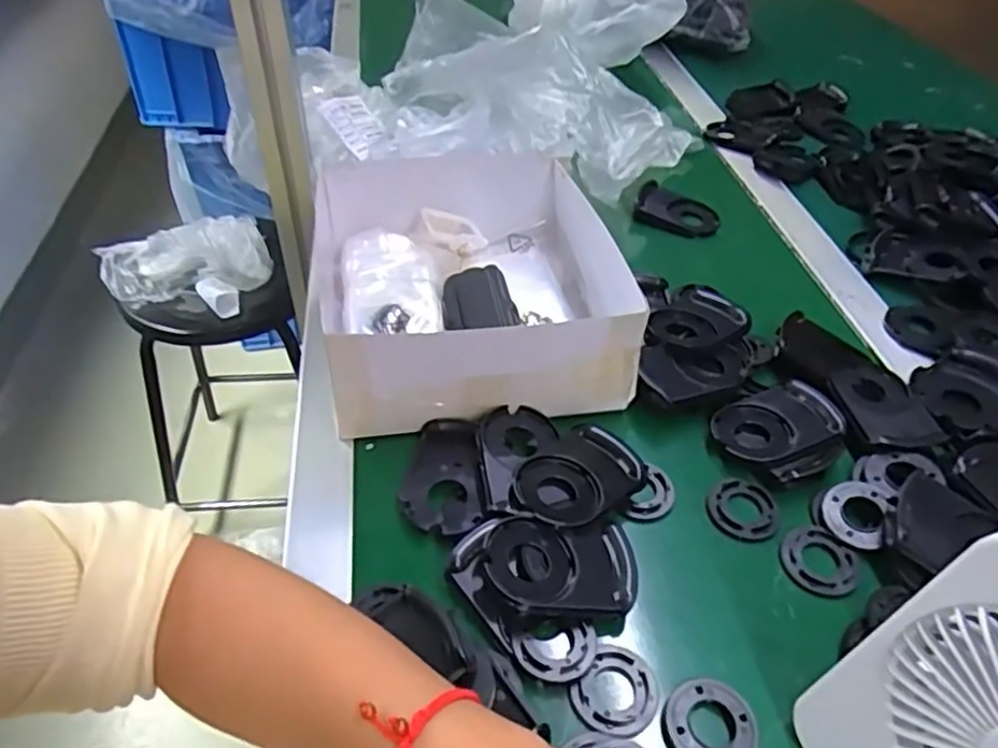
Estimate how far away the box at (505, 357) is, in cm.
51.1
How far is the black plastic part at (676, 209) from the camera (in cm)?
67.7
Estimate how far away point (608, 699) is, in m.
0.342
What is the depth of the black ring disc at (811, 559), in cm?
40.4
